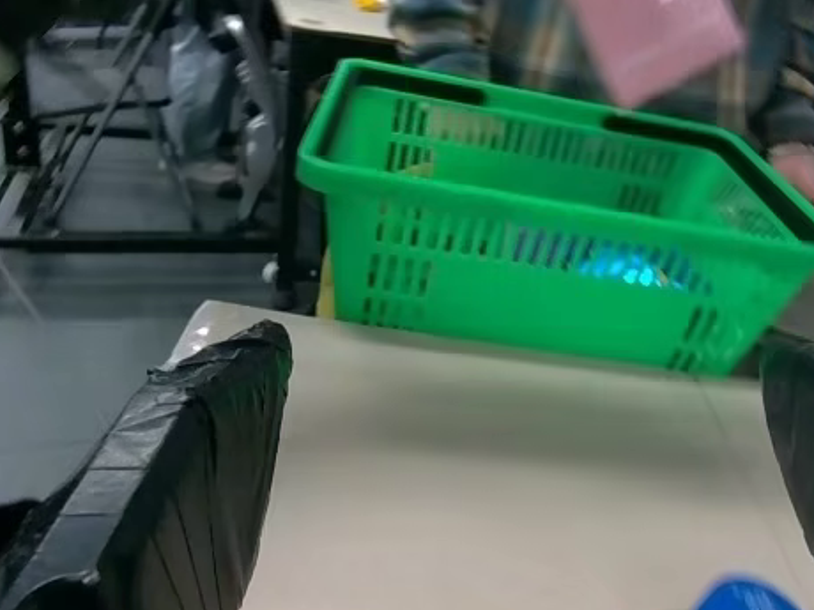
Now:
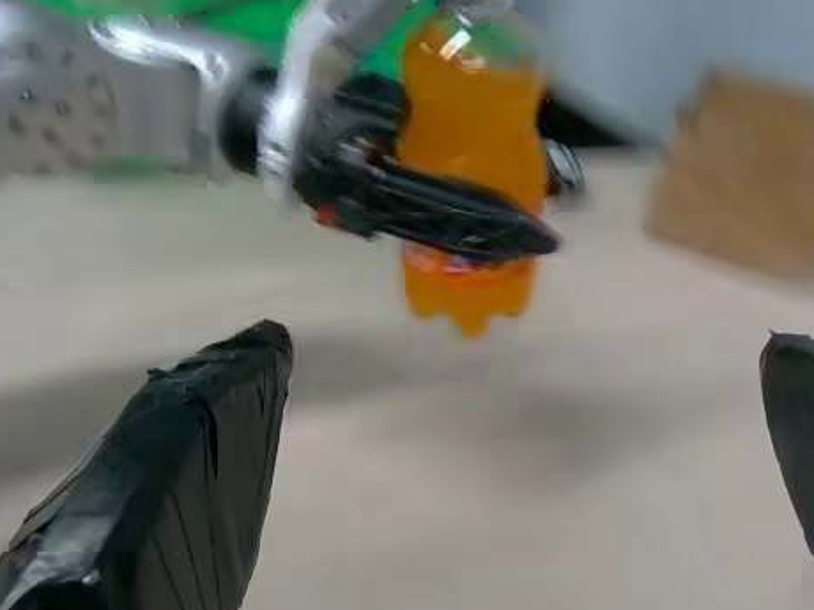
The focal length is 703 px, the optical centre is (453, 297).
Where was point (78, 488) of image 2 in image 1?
on the gripper
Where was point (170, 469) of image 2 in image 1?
on the gripper
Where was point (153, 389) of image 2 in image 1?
on the gripper
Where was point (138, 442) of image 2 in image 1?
on the gripper
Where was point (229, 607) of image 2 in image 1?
on the gripper
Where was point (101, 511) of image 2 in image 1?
on the gripper
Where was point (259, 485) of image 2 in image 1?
on the gripper
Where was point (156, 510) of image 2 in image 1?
on the gripper
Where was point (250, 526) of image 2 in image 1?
on the gripper
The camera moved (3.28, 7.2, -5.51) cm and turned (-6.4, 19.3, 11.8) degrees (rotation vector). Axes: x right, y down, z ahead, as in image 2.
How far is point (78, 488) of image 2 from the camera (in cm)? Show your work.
Match in image 1: it moves with the camera, so can't triangulate
Depth by eye: about 6.1 cm
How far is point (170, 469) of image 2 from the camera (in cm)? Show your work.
Match in image 1: it moves with the camera, so can't triangulate
Depth by eye: about 6.3 cm
